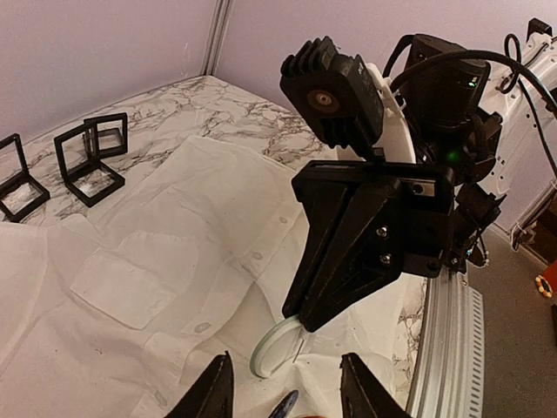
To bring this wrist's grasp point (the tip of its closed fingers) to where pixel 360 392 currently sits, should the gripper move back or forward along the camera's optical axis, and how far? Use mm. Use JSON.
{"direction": "back", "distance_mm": 26}

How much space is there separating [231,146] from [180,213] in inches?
7.91

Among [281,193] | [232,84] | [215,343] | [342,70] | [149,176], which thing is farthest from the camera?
[232,84]

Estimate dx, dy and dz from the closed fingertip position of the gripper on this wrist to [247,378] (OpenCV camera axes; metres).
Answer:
(-0.037, 0.106, 0.162)

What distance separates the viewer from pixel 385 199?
14.4 centimetres

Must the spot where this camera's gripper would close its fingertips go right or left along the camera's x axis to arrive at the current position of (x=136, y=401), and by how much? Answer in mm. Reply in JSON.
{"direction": "left", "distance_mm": 133}

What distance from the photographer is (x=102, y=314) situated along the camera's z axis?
246 millimetres

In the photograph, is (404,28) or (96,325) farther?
(404,28)

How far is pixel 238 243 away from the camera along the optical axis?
1.227ft

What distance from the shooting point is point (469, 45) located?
49.3cm

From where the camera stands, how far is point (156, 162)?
44.2 cm

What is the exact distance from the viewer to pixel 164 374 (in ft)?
0.758

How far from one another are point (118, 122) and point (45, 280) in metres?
0.338

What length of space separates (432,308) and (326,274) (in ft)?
1.139

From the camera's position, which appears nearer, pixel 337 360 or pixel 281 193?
pixel 337 360

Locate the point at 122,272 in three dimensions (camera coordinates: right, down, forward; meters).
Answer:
(-0.181, 0.064, 0.290)

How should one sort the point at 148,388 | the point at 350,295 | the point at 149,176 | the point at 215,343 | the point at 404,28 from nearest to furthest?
the point at 350,295, the point at 148,388, the point at 215,343, the point at 149,176, the point at 404,28

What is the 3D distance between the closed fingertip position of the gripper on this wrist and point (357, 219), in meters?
0.081

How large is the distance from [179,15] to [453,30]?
25.32 inches

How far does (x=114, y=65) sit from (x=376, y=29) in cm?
59.3

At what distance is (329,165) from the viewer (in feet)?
0.621

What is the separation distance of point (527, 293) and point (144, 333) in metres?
0.749

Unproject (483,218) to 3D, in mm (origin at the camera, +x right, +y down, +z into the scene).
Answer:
(361, 6, 449)

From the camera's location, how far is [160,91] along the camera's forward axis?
2.048 feet

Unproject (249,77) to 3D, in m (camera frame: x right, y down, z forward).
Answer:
(-0.101, -0.394, 0.781)

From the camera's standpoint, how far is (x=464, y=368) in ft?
1.065

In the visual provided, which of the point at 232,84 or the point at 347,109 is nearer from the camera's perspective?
the point at 347,109
